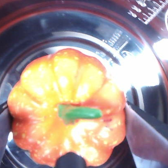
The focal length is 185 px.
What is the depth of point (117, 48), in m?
0.180
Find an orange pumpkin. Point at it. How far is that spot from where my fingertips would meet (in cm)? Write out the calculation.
Where the fingertips would meet: at (67, 104), depth ≈ 13.4 cm
Orange pumpkin: at (66, 114), depth ≈ 10.5 cm
Forward = object depth - fingertip depth = 10.5 - 13.4 = -2.9 cm
Right of the fingertips ≈ 0.0 cm
Down from the fingertips ≈ 0.0 cm
Straight-line distance = √(forward² + right² + down²) = √((-2.9)² + 0.0² + 0.0²) = 2.9 cm
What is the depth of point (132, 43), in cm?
16.8
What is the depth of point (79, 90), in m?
0.109
